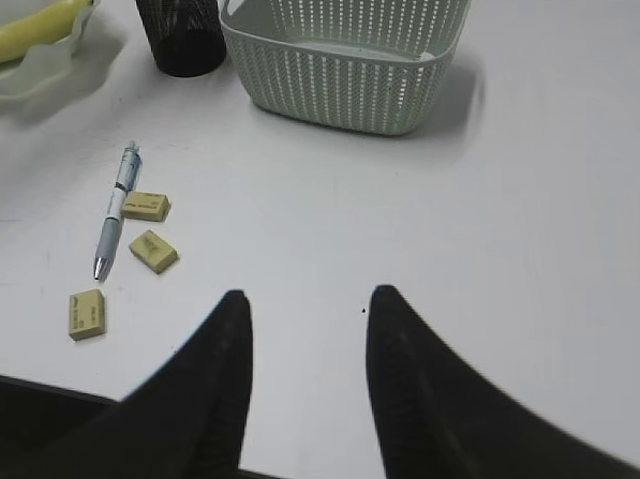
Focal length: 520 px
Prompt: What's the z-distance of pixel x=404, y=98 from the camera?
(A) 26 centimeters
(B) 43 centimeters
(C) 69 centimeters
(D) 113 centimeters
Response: (B) 43 centimeters

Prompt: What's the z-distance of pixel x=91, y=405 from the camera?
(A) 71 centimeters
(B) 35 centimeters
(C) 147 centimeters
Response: (B) 35 centimeters

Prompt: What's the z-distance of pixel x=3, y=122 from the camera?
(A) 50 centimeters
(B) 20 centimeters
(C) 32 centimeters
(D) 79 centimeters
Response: (A) 50 centimeters

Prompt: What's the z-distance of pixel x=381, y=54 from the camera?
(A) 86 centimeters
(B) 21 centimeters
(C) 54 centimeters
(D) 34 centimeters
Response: (C) 54 centimeters

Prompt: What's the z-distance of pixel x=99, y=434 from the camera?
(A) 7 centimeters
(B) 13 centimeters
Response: (A) 7 centimeters

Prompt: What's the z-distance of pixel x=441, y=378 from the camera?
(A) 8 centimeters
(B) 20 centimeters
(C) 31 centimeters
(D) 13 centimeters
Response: (A) 8 centimeters

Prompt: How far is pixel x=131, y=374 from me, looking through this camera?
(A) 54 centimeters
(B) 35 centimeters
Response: (B) 35 centimeters

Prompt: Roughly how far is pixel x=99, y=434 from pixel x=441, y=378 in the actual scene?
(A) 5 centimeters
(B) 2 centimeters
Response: (A) 5 centimeters

